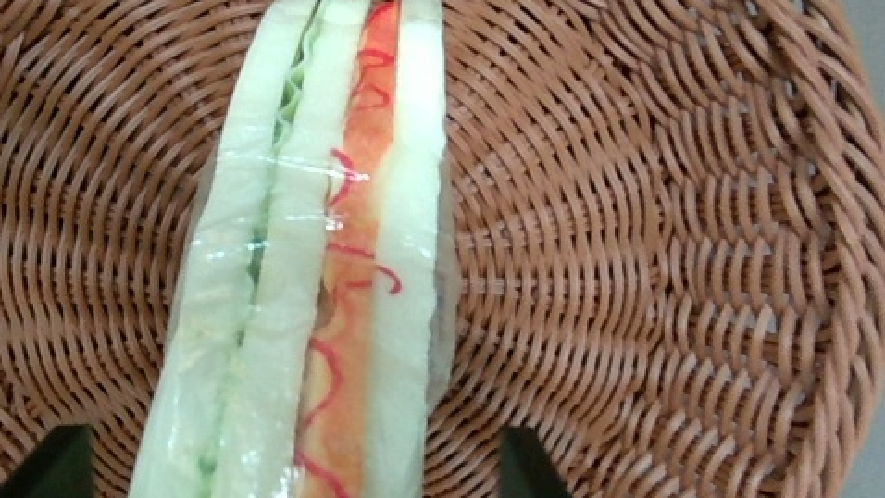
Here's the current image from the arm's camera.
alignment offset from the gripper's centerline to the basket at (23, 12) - left: 83 mm, then up: 101 mm
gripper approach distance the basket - 60 mm
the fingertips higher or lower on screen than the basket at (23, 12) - lower
